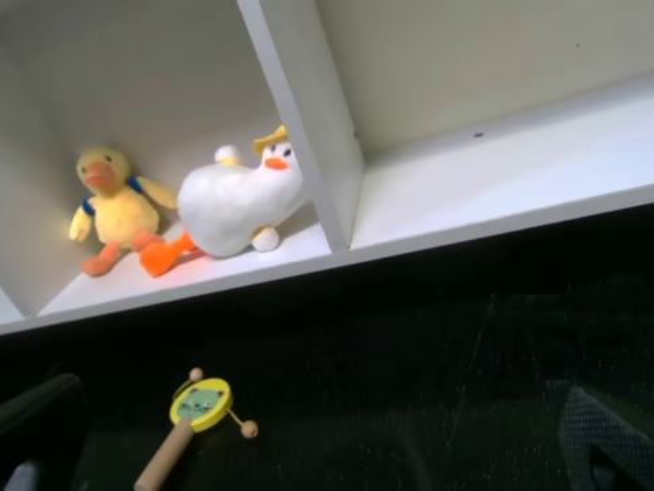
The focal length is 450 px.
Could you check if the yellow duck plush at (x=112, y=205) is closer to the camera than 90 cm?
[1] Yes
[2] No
1

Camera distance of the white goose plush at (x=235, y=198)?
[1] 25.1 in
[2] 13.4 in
2

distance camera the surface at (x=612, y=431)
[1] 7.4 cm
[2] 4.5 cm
1

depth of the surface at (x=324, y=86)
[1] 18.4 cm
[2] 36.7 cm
2

